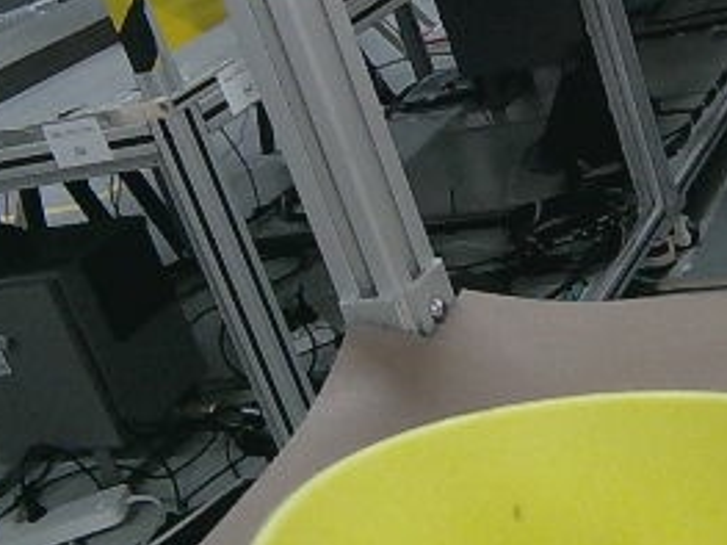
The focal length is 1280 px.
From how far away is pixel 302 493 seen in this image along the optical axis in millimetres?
152

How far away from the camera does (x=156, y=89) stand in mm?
1345

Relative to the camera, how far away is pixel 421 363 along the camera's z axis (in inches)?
19.15

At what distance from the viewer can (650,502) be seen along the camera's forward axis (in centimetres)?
16.1

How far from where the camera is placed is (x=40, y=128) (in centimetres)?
144.4

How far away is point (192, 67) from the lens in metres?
1.40

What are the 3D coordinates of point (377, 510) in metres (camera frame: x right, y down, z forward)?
(0.002, 0.028, 0.158)

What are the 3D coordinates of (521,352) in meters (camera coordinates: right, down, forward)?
(0.058, 0.030, 0.476)

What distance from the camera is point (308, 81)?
0.47m

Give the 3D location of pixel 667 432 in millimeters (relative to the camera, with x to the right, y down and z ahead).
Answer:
(38, 20, 161)

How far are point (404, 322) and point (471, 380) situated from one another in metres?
0.05

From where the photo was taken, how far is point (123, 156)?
4.596 feet

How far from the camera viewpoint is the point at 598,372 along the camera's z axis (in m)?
0.45
